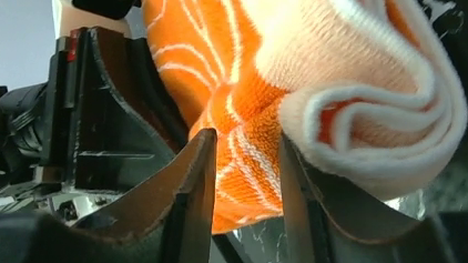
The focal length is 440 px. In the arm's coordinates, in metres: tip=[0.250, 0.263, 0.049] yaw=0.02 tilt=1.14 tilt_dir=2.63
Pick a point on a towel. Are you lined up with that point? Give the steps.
Towel: pixel (285, 24)
Where the gripper would land, going straight down: (246, 139)
Error right in the picture ≈ 0.020 m
Error up in the picture ≈ 0.045 m
Picture right, in the arm's axes = (cos(yaw), sin(yaw)) = (cos(0.02), sin(0.02)) = (1.000, 0.020)
Picture up, in the arm's axes = (-sin(yaw), cos(yaw)) = (-0.020, 1.000)
Move = error right * picture right + error up * picture up = 0.020 * (1.000, 0.020) + 0.045 * (-0.020, 1.000) = (0.019, 0.045) m
Target = tip + move = (0.250, 0.263) + (0.019, 0.045) = (0.269, 0.308) m
Length of the move = sqrt(0.019^2 + 0.045^2) = 0.049 m
Lined up (within 0.02 m)? 0.049 >= 0.02, so no
